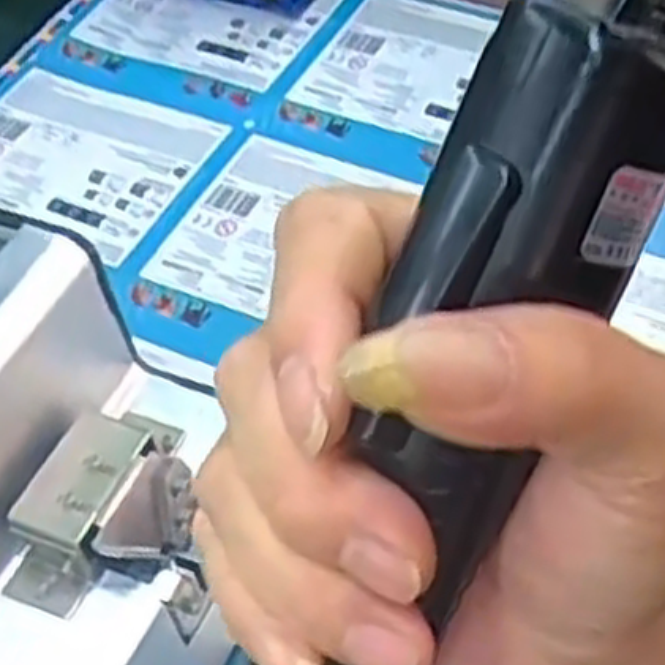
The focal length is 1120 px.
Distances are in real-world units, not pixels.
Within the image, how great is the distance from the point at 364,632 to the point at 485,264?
69 mm

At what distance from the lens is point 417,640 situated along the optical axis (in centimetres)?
19.5

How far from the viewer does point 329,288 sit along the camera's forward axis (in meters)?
0.189

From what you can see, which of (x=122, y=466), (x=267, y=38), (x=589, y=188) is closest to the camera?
(x=589, y=188)

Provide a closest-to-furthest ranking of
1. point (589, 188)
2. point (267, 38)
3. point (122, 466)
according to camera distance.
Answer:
point (589, 188), point (122, 466), point (267, 38)

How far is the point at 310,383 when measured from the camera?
0.184 meters

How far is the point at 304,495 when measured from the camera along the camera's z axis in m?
0.189

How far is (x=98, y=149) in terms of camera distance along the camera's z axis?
2.015 feet

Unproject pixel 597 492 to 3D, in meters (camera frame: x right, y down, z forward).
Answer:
(0.046, 0.027, 0.190)

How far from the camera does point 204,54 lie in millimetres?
660

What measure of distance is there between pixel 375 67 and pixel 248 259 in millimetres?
158

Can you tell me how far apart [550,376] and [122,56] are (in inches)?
21.85

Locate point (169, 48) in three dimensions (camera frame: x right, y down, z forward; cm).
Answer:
(-9.5, -16.7, 67.2)

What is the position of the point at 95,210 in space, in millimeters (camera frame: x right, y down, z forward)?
(-120, -62, 585)

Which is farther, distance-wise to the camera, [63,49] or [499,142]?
[63,49]

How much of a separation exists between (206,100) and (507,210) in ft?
1.569

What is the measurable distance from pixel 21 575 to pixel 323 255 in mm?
210

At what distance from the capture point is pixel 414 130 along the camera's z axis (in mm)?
604

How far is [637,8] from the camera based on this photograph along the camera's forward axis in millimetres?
174

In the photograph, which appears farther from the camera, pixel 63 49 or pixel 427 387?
pixel 63 49

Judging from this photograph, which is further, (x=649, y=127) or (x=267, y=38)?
(x=267, y=38)

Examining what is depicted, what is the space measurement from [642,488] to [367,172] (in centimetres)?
41.3

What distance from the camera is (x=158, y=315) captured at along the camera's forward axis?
0.534 m
